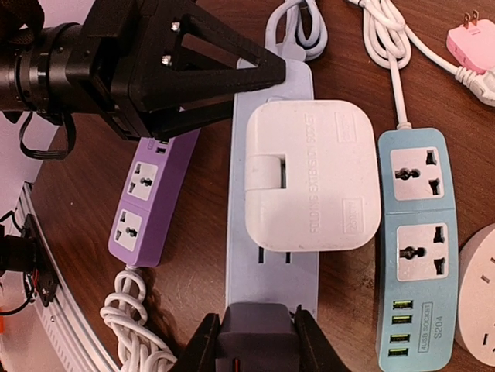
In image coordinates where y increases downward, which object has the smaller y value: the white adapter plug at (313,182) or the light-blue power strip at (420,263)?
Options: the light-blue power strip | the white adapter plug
the white adapter plug
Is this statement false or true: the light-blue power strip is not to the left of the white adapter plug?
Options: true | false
true
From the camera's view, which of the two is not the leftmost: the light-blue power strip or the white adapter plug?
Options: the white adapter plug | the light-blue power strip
the light-blue power strip
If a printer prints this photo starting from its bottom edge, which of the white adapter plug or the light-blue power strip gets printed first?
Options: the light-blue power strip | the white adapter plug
the light-blue power strip
